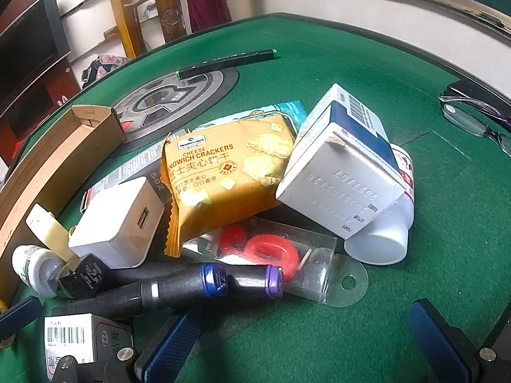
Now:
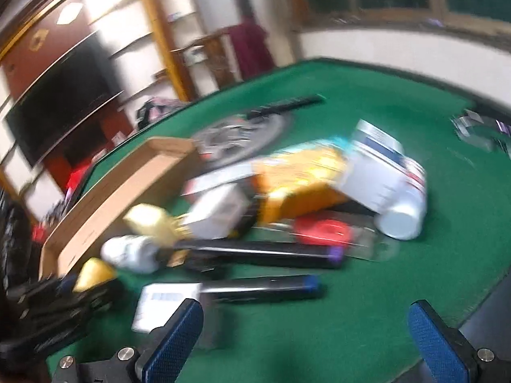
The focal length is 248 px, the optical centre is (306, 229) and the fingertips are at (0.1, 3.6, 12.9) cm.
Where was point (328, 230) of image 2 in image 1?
[266, 251]
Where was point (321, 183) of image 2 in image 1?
[256, 184]
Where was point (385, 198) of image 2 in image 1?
[357, 219]
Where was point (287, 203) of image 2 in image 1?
[202, 217]
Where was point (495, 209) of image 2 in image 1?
[490, 221]
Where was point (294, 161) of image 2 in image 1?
[221, 141]
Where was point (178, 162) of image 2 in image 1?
[90, 136]
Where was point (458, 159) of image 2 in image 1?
[445, 144]
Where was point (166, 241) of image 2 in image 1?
[63, 259]
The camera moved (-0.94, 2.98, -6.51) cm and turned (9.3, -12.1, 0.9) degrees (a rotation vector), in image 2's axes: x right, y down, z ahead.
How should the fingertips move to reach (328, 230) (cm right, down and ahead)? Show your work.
In image 1: (266, 251)
Lens distortion: small
With the camera's turn undone = (266, 251) rotated by (-9.3, 12.1, -0.9) degrees = (319, 292)
Parallax in y = 292 - 230 = 62 px
Pixels from centre = 292 - 229 = 63 px
Depth = (focal length * move down - pixels from centre * move ahead) / parallax = (248 * 2.98 - 63 * (-6.51)) / 62 = (739.04 - (-410.13)) / 62 = 1149.17 / 62 = 18.5 cm
Right of the camera = (x - centre x) * depth / focal length = (328 - 306) * 18.5 / 248 = 1.6 cm
Down from the camera = (y - centre y) * depth / focal length = (230 - 229) * 18.5 / 248 = 0.1 cm
Offset = (right, down, depth) - fingertips = (1.6, 0.1, 18.5) - (0.1, 3.6, 12.9) = (1.5, -3.5, 5.6) cm
Between the fingers? no
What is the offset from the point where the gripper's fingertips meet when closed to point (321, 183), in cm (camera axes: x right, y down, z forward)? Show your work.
In image 1: (256, 184)
Lens distortion: small
With the camera's turn undone = (256, 184) rotated by (-9.3, 12.1, -0.9) degrees = (309, 226)
Parallax in y = 226 - 183 = 43 px
Pixels from centre = 226 - 229 = -3 px
Depth = (focal length * move down - pixels from centre * move ahead) / parallax = (248 * 2.98 - (-3) * (-6.51)) / 43 = (739.04 - 19.53) / 43 = 719.51 / 43 = 16.7 cm
Right of the camera = (x - centre x) * depth / focal length = (321 - 306) * 16.7 / 248 = 1.0 cm
Down from the camera = (y - centre y) * depth / focal length = (183 - 229) * 16.7 / 248 = -3.1 cm
Offset = (right, down, depth) - fingertips = (1.0, -3.1, 16.7) - (0.1, 3.6, 12.9) = (0.9, -6.7, 3.8) cm
Between the fingers? no
